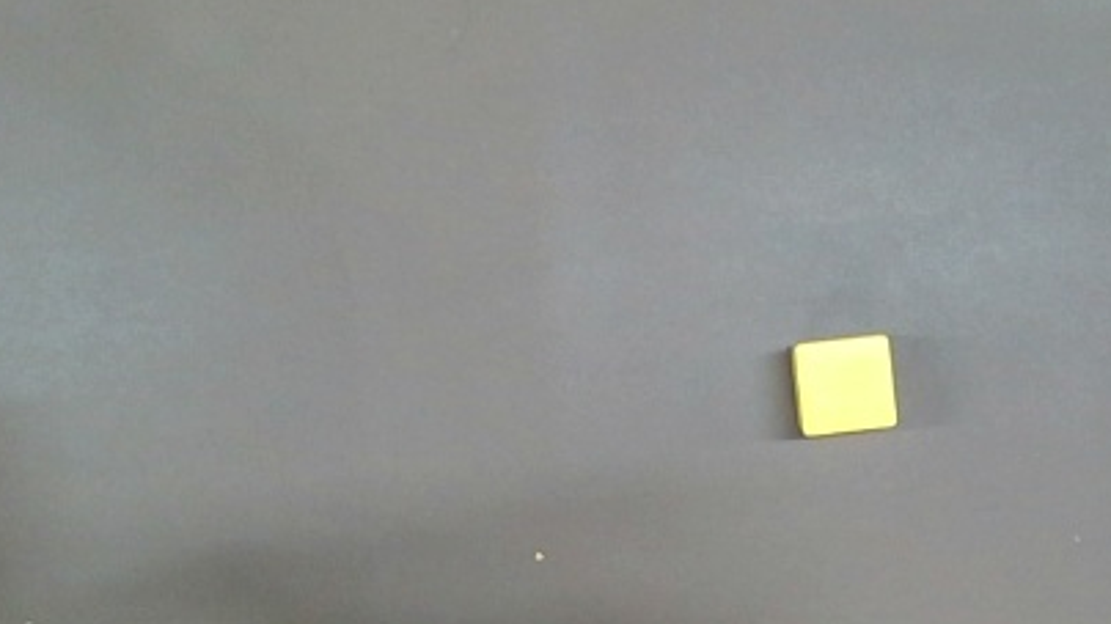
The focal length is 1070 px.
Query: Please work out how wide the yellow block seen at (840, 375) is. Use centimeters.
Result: 5.1 cm
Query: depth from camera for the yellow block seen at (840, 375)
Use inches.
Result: 22.5 in
